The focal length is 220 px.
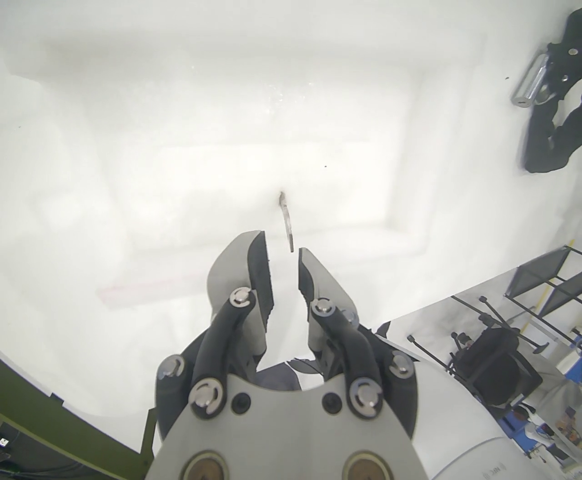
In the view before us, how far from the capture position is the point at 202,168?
14.9cm

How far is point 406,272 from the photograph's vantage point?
272 mm

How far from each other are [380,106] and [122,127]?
0.594 feet

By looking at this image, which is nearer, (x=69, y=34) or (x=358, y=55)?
(x=69, y=34)

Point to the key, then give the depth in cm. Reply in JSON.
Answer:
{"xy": [287, 222], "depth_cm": 18.4}

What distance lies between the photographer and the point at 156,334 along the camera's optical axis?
21.4cm

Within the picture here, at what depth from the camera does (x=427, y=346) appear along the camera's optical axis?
201.9 centimetres

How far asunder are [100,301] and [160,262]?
0.066 metres

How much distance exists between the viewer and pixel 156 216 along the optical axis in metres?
0.156

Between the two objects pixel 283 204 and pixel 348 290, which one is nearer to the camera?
pixel 283 204

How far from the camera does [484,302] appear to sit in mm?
1887

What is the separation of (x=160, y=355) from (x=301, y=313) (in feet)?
0.530

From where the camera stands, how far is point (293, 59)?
0.441 feet

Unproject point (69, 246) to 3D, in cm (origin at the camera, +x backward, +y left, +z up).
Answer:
(-14.9, 15.6, 0.0)

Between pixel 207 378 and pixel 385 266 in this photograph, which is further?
pixel 385 266

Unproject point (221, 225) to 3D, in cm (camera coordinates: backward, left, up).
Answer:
(-17.3, 5.0, 1.7)

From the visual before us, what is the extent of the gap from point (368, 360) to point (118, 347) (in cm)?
24.9

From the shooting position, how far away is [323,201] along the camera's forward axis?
0.623 feet
